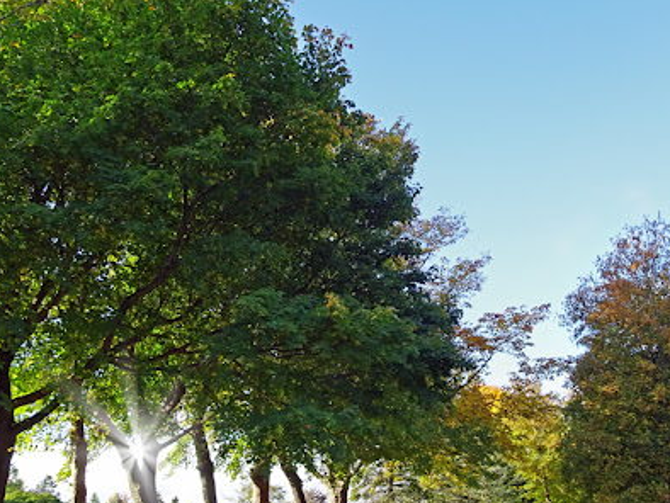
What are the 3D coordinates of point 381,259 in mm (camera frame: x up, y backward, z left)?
(-219, -17552, -1282)

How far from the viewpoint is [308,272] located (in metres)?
16.6

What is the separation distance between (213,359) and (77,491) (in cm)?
1025

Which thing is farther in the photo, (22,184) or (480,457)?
(480,457)

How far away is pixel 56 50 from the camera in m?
14.4

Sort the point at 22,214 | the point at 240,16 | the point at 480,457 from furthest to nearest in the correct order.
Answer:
the point at 480,457, the point at 240,16, the point at 22,214

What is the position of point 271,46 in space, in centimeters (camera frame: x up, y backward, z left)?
(474, -1533, 147)

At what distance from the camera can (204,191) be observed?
48.5 feet

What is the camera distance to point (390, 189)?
18073 millimetres

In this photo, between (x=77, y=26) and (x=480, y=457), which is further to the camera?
(x=480, y=457)

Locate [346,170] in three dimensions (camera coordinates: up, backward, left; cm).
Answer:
(200, -1622, -29)

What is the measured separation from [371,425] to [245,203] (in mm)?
5782

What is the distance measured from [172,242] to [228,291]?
1.77 m

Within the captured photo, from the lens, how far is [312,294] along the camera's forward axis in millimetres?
14467

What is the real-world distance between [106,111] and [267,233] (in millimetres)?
4778

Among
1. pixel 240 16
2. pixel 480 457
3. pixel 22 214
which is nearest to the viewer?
pixel 22 214

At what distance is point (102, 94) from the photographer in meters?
13.0

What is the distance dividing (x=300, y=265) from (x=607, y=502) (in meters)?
13.6

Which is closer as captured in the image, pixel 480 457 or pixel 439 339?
pixel 439 339

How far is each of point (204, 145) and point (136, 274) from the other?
434 centimetres

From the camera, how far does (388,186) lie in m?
18.1

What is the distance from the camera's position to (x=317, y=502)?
48.4 m

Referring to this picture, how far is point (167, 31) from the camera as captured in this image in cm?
1408
